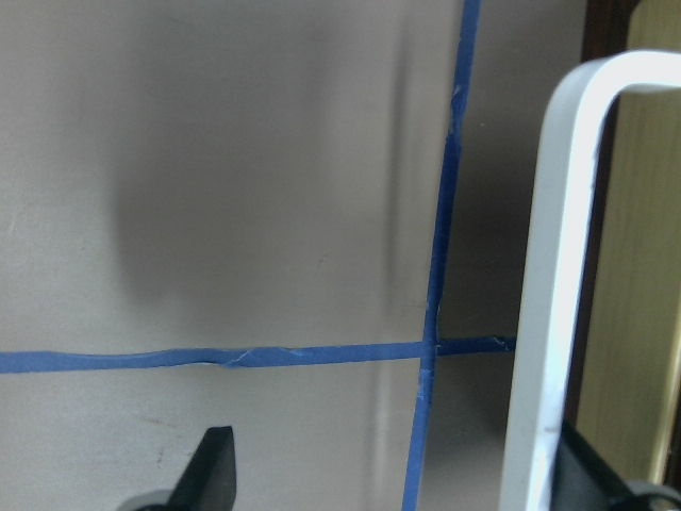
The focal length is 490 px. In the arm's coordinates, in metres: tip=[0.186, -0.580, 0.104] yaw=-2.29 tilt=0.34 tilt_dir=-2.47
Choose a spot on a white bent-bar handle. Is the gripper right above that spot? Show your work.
White bent-bar handle: pixel (582, 98)
Where the gripper would land: (297, 331)
Error right in the picture ≈ 0.053 m
Error up in the picture ≈ 0.102 m
Picture right, in the arm's axes = (cos(yaw), sin(yaw)) = (cos(-2.29), sin(-2.29)) = (-0.659, -0.752)
Picture up, in the arm's axes = (-sin(yaw), cos(yaw)) = (0.752, -0.659)
Move = error right × picture right + error up × picture up = 0.053 × (-0.659, -0.752) + 0.102 × (0.752, -0.659) = (0.042, -0.107) m
Target = tip + move = (0.186, -0.580) + (0.042, -0.107) = (0.228, -0.687) m
Distance to move = √(0.042² + (-0.107)²) = 0.115 m
Lined up (within 0.02 m)? 0.115 ≥ 0.02, so no
